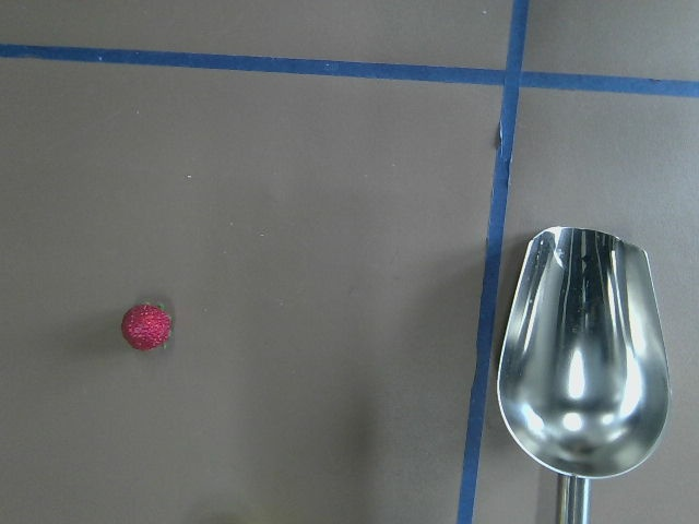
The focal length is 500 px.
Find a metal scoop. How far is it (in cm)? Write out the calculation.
Position in the image: (583, 381)
Edge pixels: (498, 375), (667, 375)
Size in pixels = 667 − 498 = 169 px
Actual size ≈ 9.6 cm
Depth = focal length × actual size ÷ size in pixels = 500 × 9.6 ÷ 169 = 28.4 cm
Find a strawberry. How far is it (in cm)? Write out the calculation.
Position in the image: (146, 324)
Edge pixels: (146, 304), (146, 349)
Size in pixels = 349 − 304 = 45 px
Actual size ≈ 3.1 cm
Depth = focal length × actual size ÷ size in pixels = 500 × 3.1 ÷ 45 = 34.4 cm
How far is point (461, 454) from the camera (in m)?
0.339
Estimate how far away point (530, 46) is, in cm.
32.6
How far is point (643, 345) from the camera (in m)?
0.298
